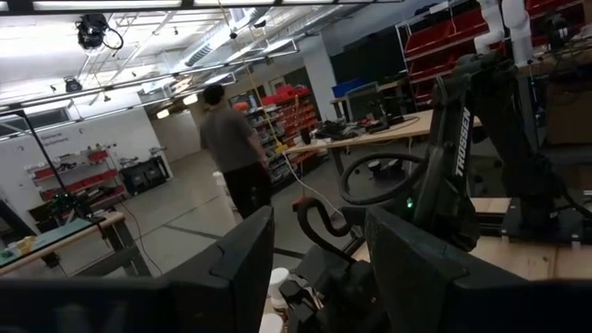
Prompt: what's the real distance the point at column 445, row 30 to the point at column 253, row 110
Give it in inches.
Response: 102.9 inches

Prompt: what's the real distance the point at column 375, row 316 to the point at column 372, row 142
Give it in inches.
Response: 84.4 inches

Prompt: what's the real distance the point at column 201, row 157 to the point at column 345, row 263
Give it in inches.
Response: 214.5 inches

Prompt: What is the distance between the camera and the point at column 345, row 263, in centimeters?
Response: 24.8 centimeters

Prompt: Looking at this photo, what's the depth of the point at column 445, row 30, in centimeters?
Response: 359.5 centimeters

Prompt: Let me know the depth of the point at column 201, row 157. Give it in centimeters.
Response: 538.9 centimeters

